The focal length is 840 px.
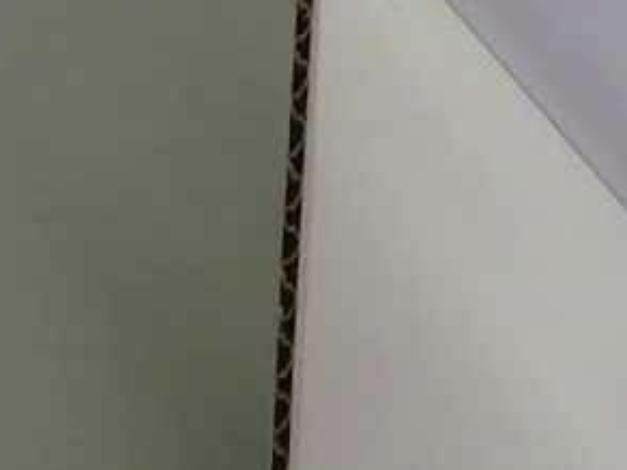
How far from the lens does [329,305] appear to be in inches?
12.45

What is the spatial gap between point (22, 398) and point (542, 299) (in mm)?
318

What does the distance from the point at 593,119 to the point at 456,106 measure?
0.099m

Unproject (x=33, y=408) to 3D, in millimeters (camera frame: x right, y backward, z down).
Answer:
(-33, -95, 20)

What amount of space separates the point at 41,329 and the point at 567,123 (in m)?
0.427

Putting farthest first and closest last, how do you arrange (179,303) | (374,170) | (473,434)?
1. (374,170)
2. (473,434)
3. (179,303)

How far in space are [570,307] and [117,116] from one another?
328 millimetres

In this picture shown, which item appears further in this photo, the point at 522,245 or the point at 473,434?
the point at 522,245

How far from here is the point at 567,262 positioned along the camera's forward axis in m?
0.407

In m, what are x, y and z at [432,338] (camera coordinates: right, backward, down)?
(0.047, -0.335, 0.041)

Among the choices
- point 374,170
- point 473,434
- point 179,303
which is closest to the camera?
point 179,303

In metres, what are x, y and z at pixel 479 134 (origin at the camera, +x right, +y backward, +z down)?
(0.082, -0.425, -0.050)

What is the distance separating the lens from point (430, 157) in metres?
0.395

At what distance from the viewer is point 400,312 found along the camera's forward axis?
33.3cm

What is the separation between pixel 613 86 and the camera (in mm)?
467

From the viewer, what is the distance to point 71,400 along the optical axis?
0.309 ft

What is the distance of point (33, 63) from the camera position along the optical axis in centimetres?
10.0

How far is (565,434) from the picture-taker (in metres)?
0.345

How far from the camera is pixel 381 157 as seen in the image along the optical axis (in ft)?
1.236

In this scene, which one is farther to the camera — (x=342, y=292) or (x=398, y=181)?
(x=398, y=181)

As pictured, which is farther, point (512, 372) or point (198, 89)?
point (512, 372)

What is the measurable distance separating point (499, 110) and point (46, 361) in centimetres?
38.0
